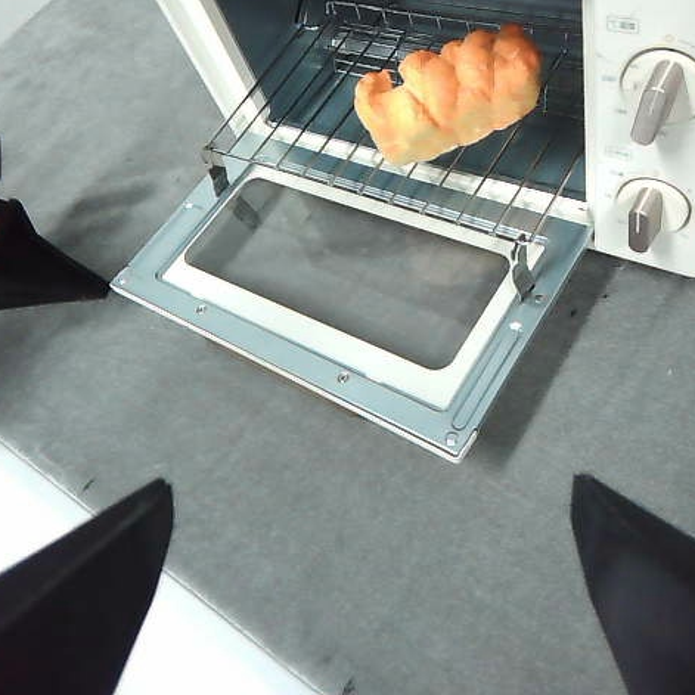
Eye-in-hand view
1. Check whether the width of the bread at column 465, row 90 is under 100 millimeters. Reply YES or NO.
YES
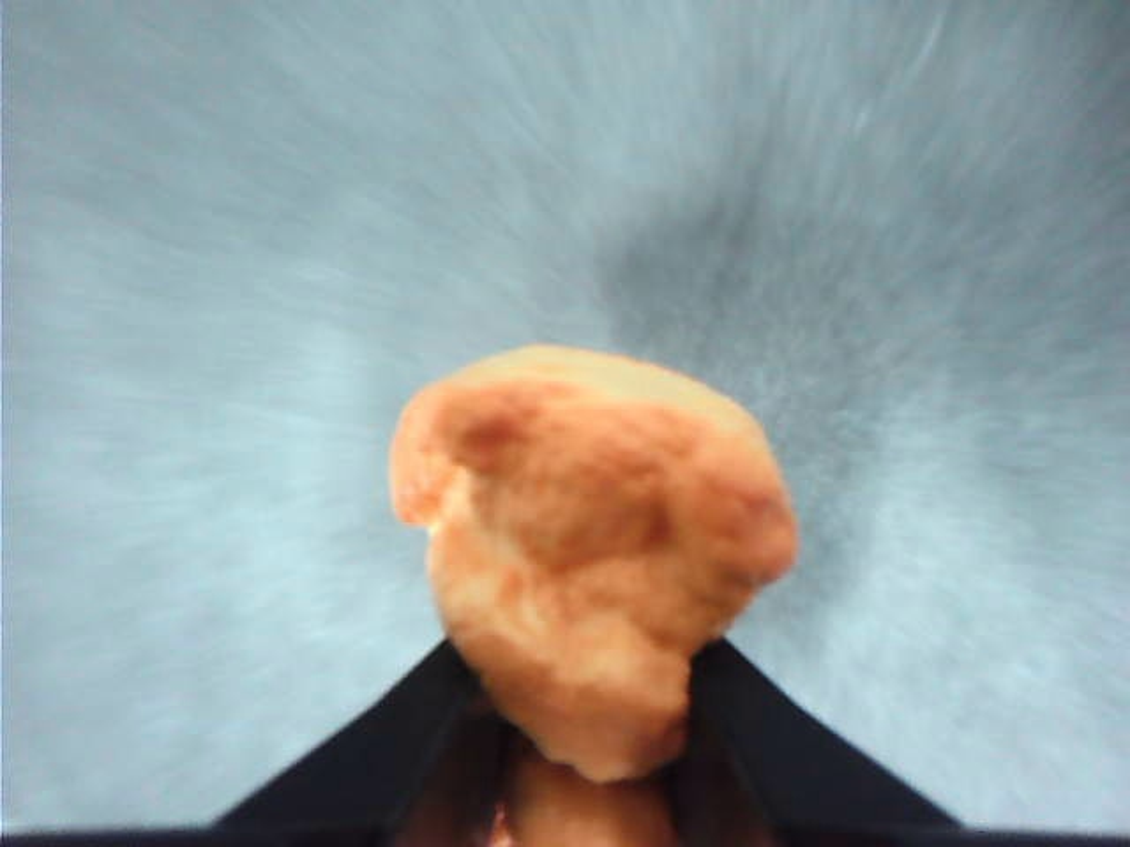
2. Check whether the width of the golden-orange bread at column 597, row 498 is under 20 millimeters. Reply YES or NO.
NO
